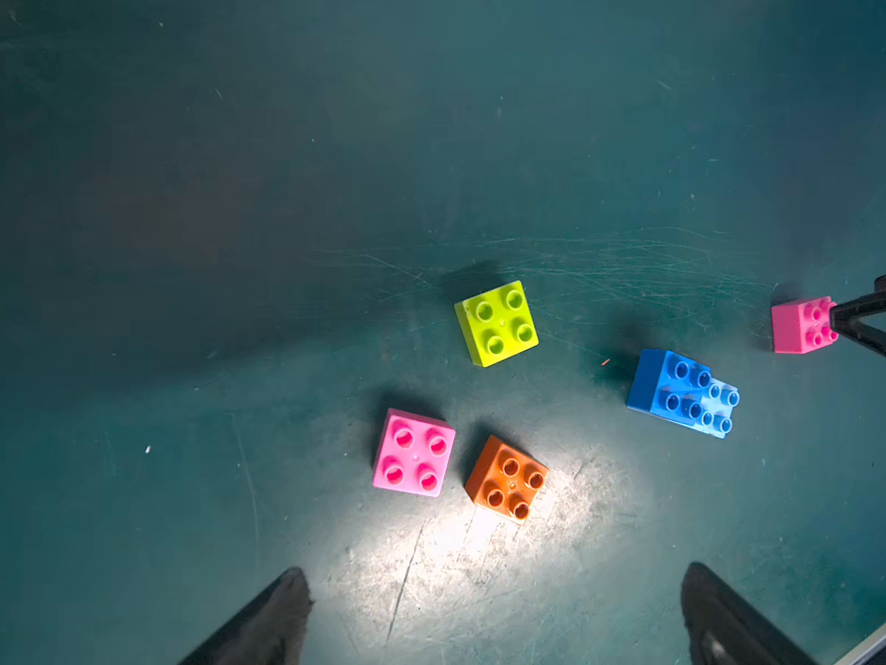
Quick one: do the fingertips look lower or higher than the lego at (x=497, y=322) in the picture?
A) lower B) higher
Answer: A
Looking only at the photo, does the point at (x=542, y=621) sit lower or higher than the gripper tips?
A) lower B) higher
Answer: A
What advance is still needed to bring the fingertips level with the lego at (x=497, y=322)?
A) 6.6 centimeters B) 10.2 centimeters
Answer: B
